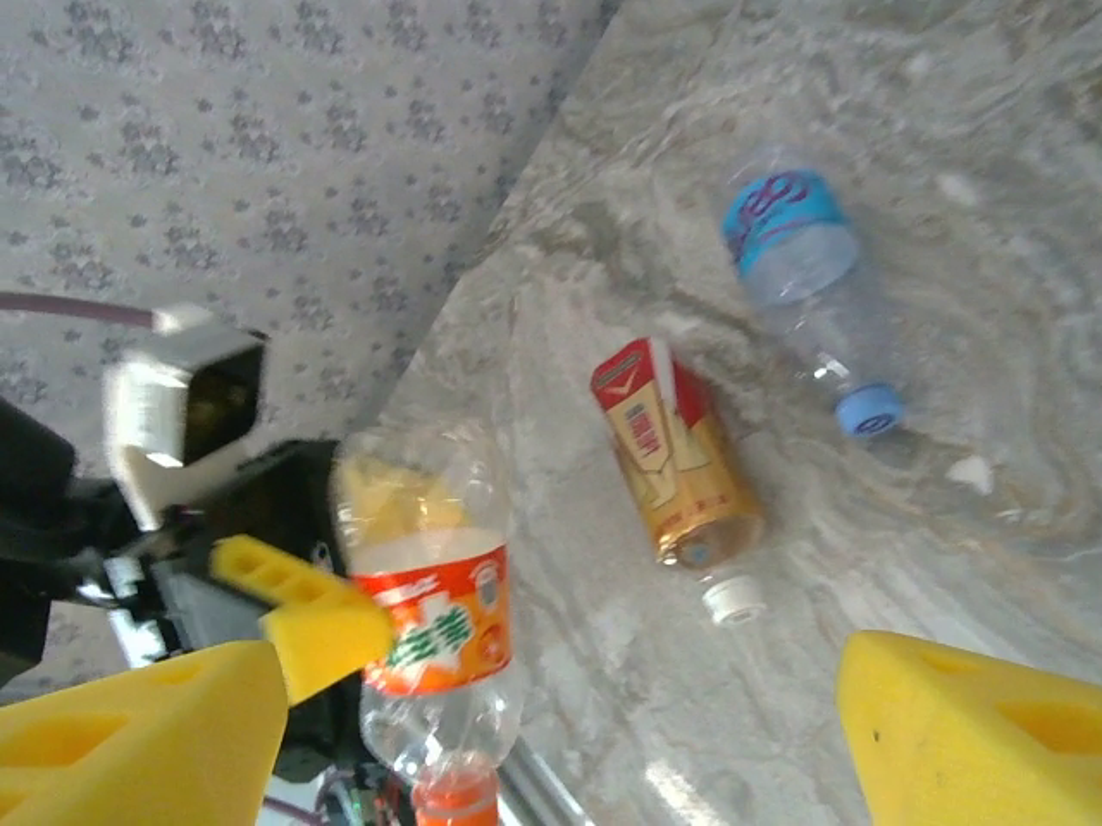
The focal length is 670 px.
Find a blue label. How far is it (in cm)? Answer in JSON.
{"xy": [779, 205], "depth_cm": 39.6}
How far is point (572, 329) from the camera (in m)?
0.578
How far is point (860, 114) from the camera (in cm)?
46.7
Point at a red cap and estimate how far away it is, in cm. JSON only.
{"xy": [457, 799], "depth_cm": 23.6}
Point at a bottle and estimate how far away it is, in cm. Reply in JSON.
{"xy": [810, 284], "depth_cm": 38.7}
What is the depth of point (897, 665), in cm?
7.8
